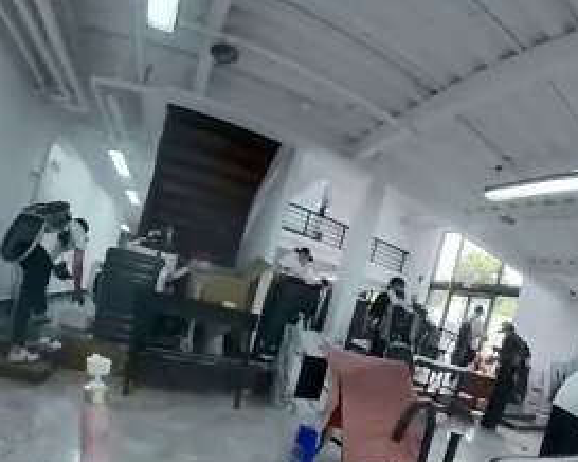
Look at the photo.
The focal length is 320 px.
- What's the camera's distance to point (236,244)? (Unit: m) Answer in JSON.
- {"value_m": 5.075}
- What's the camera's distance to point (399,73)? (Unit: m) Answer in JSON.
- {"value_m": 2.478}
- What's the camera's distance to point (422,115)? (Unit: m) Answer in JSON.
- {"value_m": 2.583}
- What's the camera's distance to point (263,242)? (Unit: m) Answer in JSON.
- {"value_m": 3.716}
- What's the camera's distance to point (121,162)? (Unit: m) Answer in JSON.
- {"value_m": 5.000}
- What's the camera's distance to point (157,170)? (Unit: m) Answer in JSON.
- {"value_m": 4.216}
